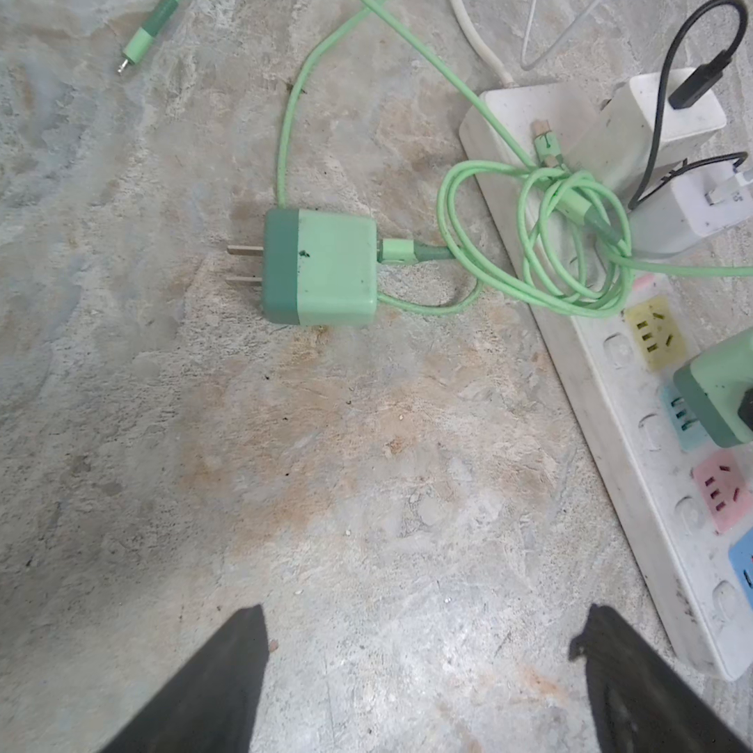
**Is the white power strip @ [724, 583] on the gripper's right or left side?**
right

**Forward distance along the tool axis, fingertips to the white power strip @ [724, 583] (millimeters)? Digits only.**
103

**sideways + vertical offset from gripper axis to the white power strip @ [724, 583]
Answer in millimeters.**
right: 153; down: 120

